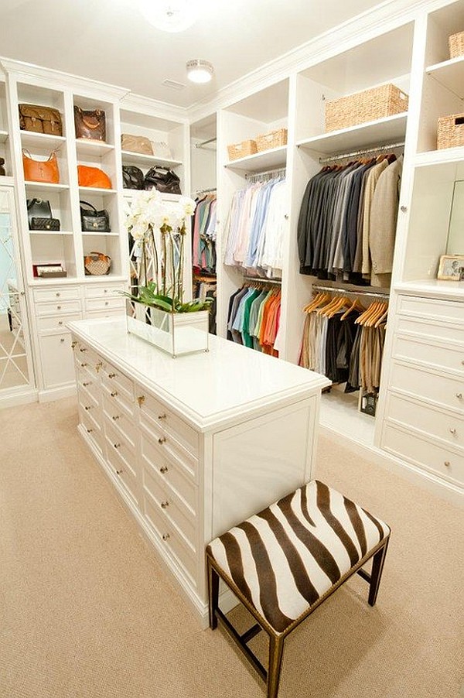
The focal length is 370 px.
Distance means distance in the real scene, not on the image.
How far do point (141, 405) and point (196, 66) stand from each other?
2.42 metres

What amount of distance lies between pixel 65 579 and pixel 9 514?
61 centimetres

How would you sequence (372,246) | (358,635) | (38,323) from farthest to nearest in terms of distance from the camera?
(38,323)
(372,246)
(358,635)

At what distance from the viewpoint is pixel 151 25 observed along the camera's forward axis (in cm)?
218

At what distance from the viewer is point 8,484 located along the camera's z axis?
2186 millimetres

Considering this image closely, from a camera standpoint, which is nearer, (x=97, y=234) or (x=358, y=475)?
(x=358, y=475)

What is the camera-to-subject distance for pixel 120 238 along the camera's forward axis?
3.45 metres

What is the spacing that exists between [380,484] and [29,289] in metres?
2.99

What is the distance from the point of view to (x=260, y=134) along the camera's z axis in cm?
343

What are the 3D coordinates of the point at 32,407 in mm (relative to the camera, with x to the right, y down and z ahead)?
(-1706, 500, 3176)

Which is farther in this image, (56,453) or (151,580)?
(56,453)

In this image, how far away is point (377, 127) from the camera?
7.34ft

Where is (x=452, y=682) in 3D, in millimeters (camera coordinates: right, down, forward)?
(714, 1083, 1203)

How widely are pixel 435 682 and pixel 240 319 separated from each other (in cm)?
266

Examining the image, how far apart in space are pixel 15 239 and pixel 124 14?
1.75 metres

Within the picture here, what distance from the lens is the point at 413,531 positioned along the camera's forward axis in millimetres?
1839

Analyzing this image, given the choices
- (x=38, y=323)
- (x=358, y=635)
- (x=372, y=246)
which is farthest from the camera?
(x=38, y=323)

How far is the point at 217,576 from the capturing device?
1258 mm

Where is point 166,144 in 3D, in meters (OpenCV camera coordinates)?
(-0.69, -2.16, 3.91)

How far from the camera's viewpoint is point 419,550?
172 centimetres

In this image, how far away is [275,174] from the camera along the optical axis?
3.34 metres

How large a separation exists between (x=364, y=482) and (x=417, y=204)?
162 cm

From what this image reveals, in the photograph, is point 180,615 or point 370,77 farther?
point 370,77
